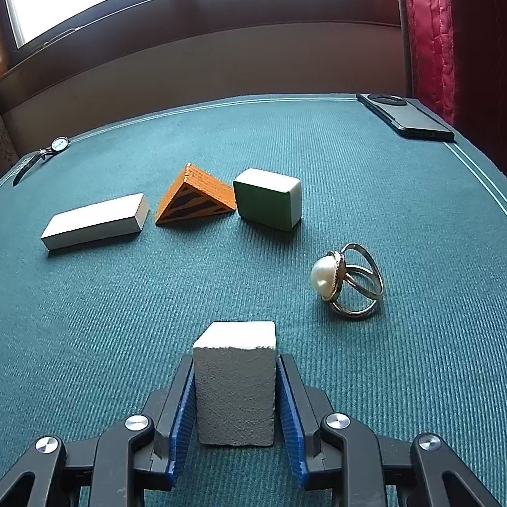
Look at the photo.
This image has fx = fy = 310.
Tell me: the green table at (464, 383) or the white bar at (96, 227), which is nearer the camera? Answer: The green table.
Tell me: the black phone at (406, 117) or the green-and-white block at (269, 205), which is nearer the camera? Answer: The green-and-white block.
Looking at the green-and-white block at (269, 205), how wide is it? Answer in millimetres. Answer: 44 mm.
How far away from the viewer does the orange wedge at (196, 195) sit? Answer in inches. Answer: 8 in.
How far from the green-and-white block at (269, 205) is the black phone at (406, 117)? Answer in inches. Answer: 10 in.
